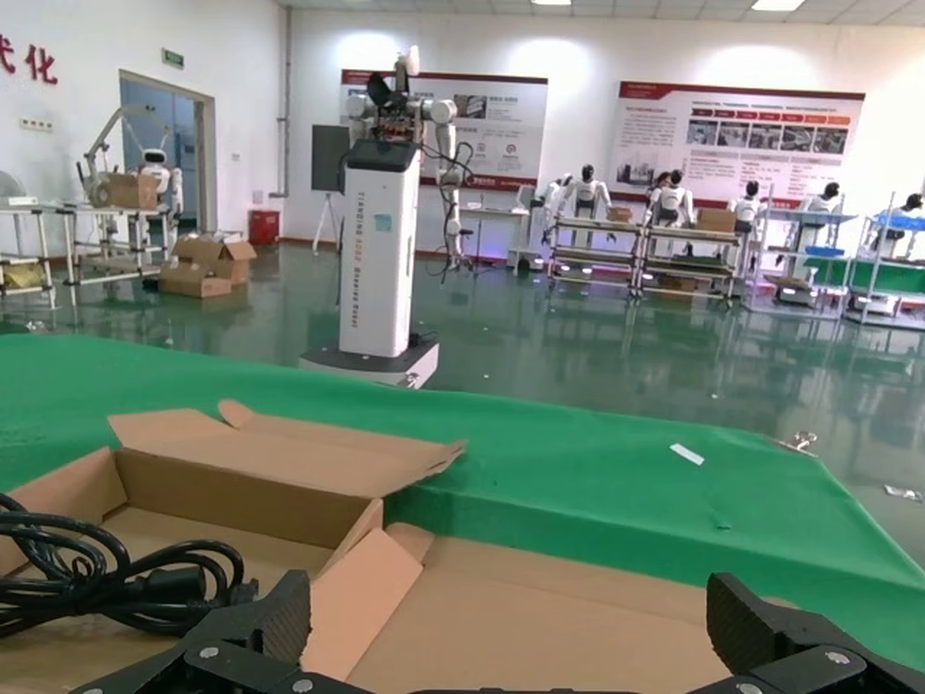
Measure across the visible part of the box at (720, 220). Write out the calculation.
Physical span ≈ 35.0 cm
Edge pixels: (698, 219), (734, 222)
Apparent span = √((734 - 698)² + (222 - 219)²) = 36 px
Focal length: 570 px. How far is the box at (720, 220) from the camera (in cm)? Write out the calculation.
Depth = focal length × physical span / apparent span = 570 × 35.0 / 36 = 554.2 cm
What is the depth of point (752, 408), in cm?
313.4
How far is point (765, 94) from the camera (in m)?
5.814
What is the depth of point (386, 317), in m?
2.564
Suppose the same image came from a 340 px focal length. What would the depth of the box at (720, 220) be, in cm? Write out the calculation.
Depth = focal length × physical span / apparent span = 340 × 35.0 / 36 = 330.6 cm
